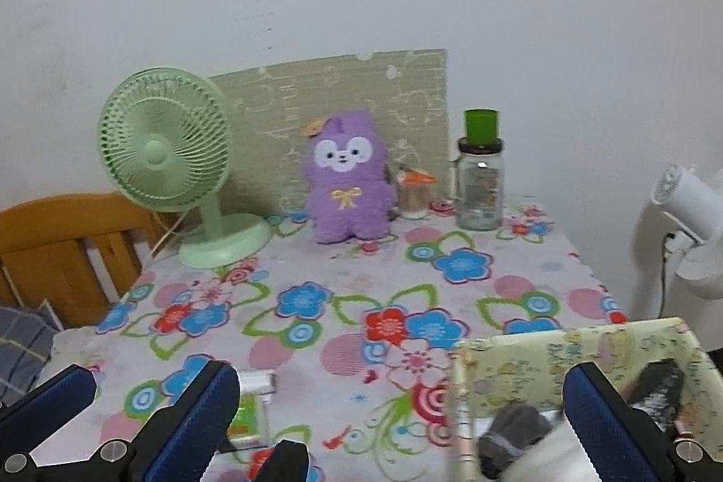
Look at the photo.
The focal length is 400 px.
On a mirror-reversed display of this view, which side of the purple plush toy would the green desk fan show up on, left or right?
right
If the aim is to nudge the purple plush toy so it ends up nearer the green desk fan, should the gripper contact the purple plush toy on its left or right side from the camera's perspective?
right
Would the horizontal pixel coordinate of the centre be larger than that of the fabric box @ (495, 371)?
no
